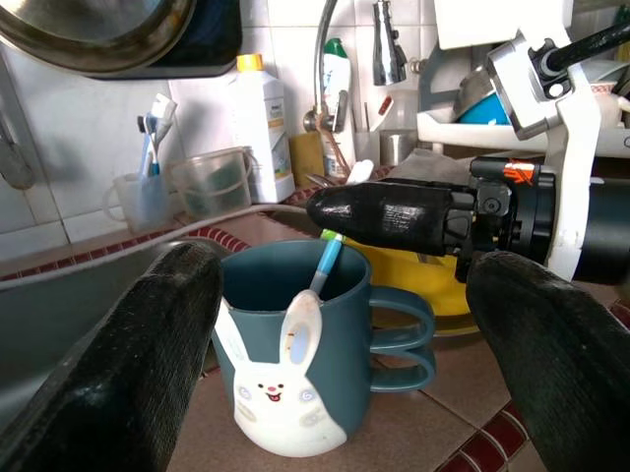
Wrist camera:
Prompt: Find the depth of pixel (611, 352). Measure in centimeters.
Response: 6.0 centimeters

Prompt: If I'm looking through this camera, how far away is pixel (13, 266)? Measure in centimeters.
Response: 49.1 centimeters

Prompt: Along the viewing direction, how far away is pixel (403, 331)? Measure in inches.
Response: 7.7 inches

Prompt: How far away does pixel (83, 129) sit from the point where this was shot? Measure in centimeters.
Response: 53.2 centimeters

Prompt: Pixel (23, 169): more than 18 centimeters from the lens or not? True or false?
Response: true

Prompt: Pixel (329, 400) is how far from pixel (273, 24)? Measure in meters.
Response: 0.649 meters

